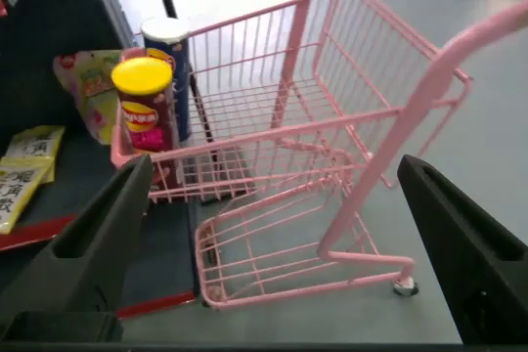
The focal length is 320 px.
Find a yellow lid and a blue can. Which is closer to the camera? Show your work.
Yellow lid: pixel (140, 74), depth ~ 36.9 cm
Blue can: pixel (164, 29), depth ~ 45.4 cm
Comparison: 36.9 < 45.4
Closer: yellow lid
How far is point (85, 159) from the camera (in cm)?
73.1
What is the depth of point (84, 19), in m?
0.638
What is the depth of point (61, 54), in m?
0.680
